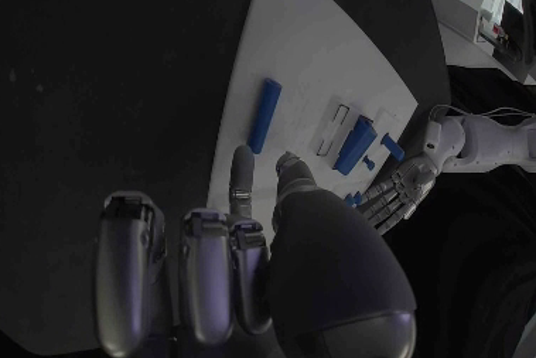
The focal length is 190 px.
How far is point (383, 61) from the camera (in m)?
0.21
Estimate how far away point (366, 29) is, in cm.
16.3
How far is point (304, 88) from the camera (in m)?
0.17
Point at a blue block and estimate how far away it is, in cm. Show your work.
Location: (362, 135)
Endpoints: (340, 173), (370, 121)
Size in the image = √((370 - 340)² + (173 - 121)²) = 60 px
Physical size ≈ 6.7 cm
Distance = focal length × physical size / size in the image = 190 × 6.7 / 60 = 21.2 cm
